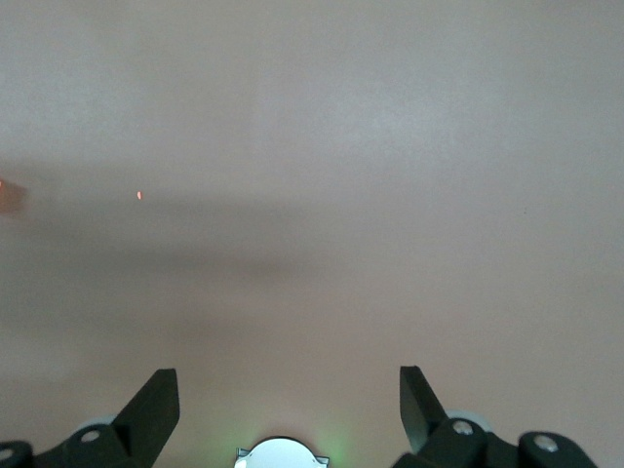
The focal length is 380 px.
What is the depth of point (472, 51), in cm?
58.8
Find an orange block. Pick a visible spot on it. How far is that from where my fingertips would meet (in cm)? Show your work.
Where the fingertips would meet: at (289, 372), depth ≈ 16.4 cm
Orange block: at (8, 195), depth ≈ 66.5 cm
Forward = object depth - fingertip depth = 66.5 - 16.4 = 50.1 cm
Right of the fingertips ≈ -53.4 cm
Down from the fingertips ≈ -13.1 cm
Total distance = sqrt(forward^2 + right^2 + down^2) = sqrt(50.1^2 + (-53.4)^2 + (-13.1)^2) = 74.4 cm
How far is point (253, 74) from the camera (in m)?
0.61
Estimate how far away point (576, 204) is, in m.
0.63
